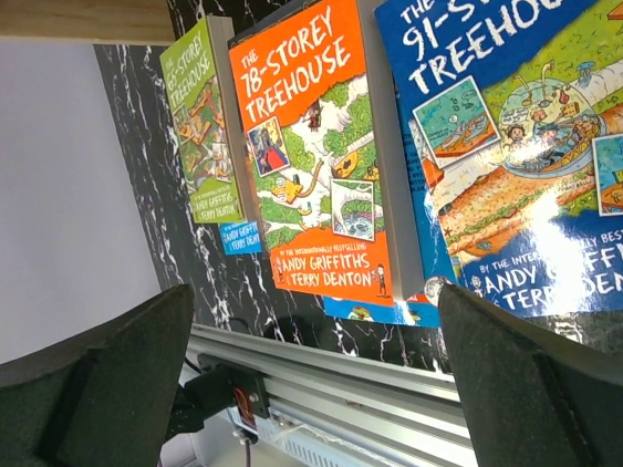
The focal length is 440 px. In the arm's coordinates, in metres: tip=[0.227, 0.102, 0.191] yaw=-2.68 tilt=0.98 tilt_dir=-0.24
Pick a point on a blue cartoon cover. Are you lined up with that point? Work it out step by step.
Blue cartoon cover: at (522, 64)
Going straight down, the gripper lands at: (509, 219)
Gap right in the image ≈ -0.003 m
Gap up in the image ≈ 0.079 m
Image right, in the arm's axes = (cos(yaw), sin(yaw)) = (cos(-2.68), sin(-2.68)) = (-0.895, -0.445)
Image up, in the arm's axes = (-sin(yaw), cos(yaw)) = (0.445, -0.895)
Move = gap right × image right + gap up × image up = -0.003 × (-0.895, -0.445) + 0.079 × (0.445, -0.895) = (0.038, -0.069) m
Target = tip + move = (0.227, 0.102) + (0.038, -0.069) = (0.265, 0.033) m
Length of the move = √(0.038² + (-0.069)²) = 0.079 m
Lined up (within 0.02 m)? 0.079 ≥ 0.02, so no
